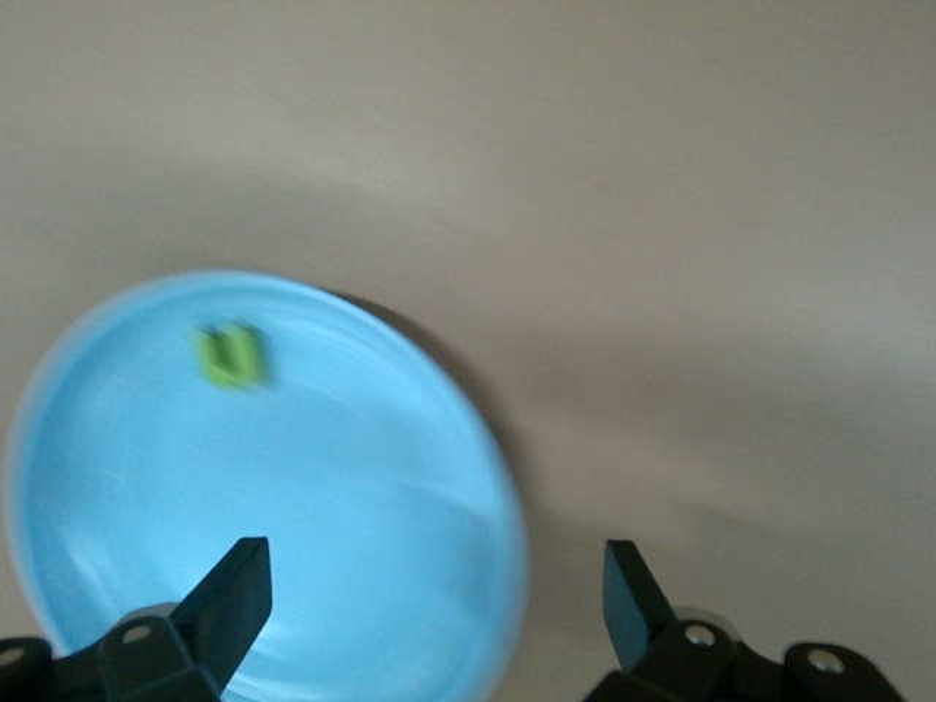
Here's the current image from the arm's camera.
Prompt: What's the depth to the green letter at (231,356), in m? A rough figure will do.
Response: 0.21 m

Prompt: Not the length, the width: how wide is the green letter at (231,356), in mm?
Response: 25 mm

